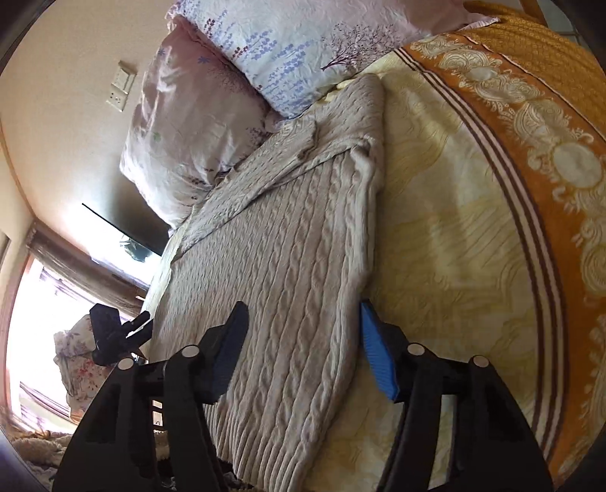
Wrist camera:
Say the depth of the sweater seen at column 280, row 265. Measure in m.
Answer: The sweater seen at column 280, row 265 is at a depth of 0.185m.
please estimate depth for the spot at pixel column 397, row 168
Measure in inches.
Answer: Seen from the camera, the spot at pixel column 397, row 168 lies at a depth of 6.1in.
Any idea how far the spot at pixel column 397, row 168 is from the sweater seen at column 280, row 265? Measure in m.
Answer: A string stretched from the spot at pixel column 397, row 168 to the sweater seen at column 280, row 265 would measure 0.117m.
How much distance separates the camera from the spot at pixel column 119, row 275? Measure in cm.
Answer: The estimated depth of the spot at pixel column 119, row 275 from the camera is 227.7cm.
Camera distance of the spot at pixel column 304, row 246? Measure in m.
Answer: The z-distance from the camera to the spot at pixel column 304, row 246 is 0.174m.
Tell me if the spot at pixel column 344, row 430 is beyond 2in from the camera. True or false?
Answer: True.
